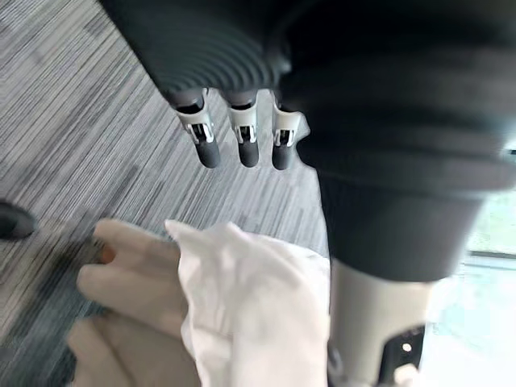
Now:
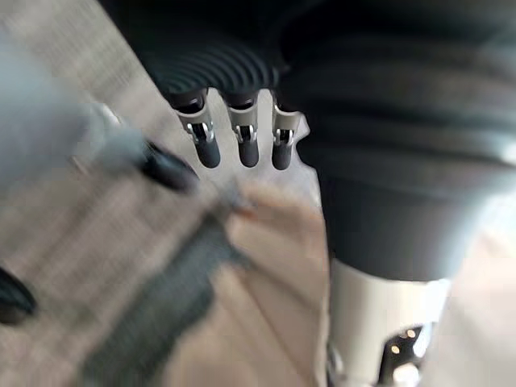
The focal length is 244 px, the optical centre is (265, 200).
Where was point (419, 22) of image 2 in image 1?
on the gripper
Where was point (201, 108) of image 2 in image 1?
on the gripper
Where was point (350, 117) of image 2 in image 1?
on the gripper
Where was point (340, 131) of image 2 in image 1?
on the gripper
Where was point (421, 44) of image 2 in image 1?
on the gripper
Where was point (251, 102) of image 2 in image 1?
on the gripper
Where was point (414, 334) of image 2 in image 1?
on the gripper
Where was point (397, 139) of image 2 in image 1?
on the gripper
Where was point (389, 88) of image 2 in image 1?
on the gripper
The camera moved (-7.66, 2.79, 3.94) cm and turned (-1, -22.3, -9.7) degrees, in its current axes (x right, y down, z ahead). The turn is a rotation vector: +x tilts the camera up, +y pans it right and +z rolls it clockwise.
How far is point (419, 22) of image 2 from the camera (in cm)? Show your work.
Same point in image 1: it moves with the camera, so can't triangulate
Depth by eye ≈ 4.2 cm
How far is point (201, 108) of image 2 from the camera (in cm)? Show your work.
Same point in image 1: it moves with the camera, so can't triangulate
Depth by eye ≈ 13.3 cm
